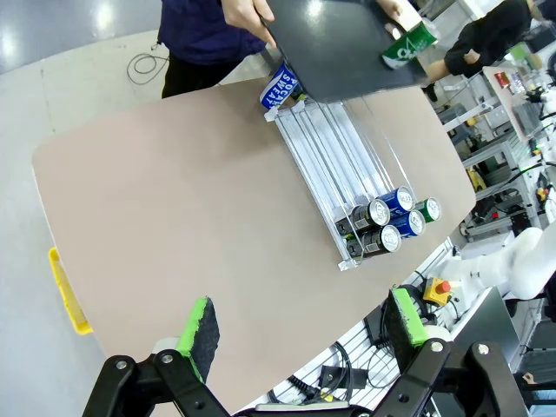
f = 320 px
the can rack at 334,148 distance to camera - 729 mm
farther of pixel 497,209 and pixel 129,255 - pixel 497,209
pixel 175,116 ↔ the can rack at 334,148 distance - 371 mm
